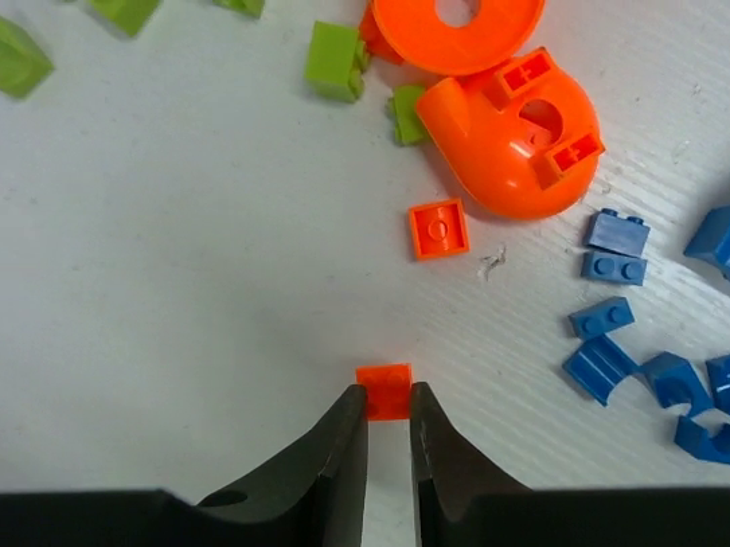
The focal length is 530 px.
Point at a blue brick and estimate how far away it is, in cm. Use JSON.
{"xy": [608, 316], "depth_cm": 15.5}
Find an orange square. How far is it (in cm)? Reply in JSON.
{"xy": [386, 382], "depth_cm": 15.7}
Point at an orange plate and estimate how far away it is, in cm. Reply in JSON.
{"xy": [440, 47], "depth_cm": 14.7}
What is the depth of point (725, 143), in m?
0.157
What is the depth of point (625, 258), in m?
0.153
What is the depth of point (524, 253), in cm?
16.4
